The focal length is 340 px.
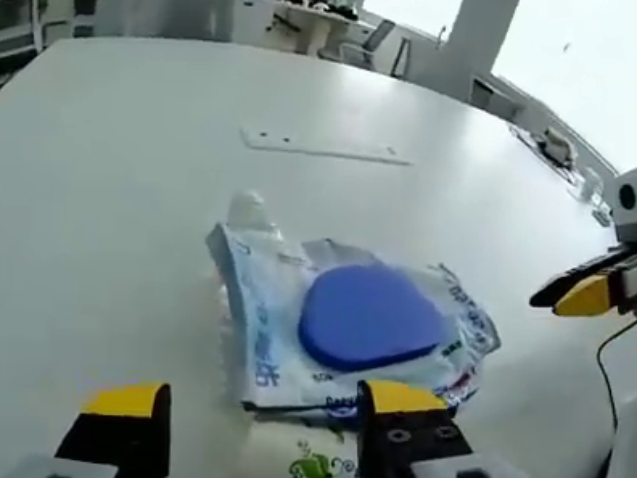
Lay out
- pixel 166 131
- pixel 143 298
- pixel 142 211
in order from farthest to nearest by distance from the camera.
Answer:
pixel 166 131 > pixel 142 211 > pixel 143 298

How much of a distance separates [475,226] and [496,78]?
102.15 inches

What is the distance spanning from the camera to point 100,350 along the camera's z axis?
0.612ft

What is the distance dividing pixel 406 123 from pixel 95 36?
0.884 m

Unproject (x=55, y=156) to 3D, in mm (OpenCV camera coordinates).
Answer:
(-299, -96, 297)

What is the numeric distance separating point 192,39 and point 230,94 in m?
0.507

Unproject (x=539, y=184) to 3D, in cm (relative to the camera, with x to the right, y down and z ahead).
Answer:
(66.4, -15.4, 84.4)

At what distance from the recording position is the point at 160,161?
349 millimetres

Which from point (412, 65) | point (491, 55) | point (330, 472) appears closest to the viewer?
point (330, 472)

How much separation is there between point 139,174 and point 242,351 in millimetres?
264

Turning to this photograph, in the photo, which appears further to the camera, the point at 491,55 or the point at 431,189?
the point at 491,55

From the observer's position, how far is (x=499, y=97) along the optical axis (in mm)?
2013

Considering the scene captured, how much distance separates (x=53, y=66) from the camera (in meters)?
0.469

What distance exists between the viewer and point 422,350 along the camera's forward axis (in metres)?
0.205

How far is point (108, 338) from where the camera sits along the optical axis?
0.638 ft

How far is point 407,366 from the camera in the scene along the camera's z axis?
7.77 inches

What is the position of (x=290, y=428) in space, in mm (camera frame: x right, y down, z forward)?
(-10, 90, 144)

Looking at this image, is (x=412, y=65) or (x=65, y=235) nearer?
(x=65, y=235)

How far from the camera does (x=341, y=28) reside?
3.018 metres

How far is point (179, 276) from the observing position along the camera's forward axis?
0.255 meters

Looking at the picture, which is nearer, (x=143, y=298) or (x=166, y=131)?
(x=143, y=298)

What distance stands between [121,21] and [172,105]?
23.11 inches

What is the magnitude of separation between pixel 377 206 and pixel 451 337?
0.757 feet
